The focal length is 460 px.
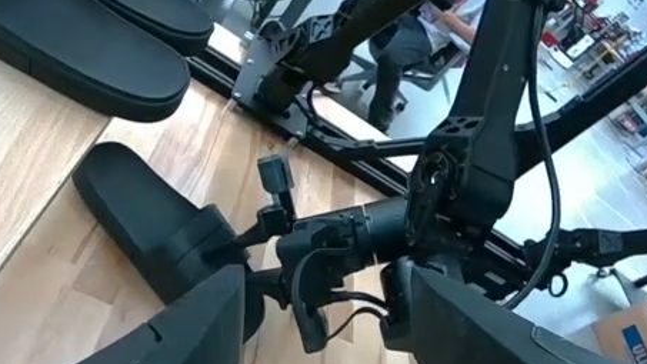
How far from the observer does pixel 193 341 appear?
67mm

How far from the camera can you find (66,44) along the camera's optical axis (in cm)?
29.4

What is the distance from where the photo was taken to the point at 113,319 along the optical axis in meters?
0.378

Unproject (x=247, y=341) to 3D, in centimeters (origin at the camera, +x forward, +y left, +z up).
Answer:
(44.8, 7.6, -15.9)

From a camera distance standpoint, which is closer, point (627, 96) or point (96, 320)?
point (96, 320)

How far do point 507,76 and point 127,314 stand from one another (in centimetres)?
38.2

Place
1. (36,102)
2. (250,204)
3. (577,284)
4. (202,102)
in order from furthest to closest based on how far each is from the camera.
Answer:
(577,284), (202,102), (250,204), (36,102)

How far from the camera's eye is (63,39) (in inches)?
11.62

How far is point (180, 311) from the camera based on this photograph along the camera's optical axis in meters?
0.077

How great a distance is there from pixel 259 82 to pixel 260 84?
15mm

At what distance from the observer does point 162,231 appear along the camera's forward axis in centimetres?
42.7

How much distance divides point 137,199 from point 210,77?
289 mm

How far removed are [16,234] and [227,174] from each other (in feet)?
1.180

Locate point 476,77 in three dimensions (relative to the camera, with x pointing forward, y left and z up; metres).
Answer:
(0.405, -0.128, 0.088)

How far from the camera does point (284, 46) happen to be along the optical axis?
2.095ft

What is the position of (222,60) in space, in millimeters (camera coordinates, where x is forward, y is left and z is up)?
(706, 155, 184)

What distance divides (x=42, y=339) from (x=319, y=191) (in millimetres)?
419

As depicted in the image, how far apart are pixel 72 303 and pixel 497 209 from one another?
1.154 ft

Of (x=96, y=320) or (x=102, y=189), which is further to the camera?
(x=102, y=189)

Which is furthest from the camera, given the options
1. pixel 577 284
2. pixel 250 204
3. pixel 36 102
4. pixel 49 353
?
pixel 577 284

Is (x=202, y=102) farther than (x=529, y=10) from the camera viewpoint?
Yes

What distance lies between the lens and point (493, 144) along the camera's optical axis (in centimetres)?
37.2

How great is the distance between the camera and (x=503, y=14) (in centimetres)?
42.4
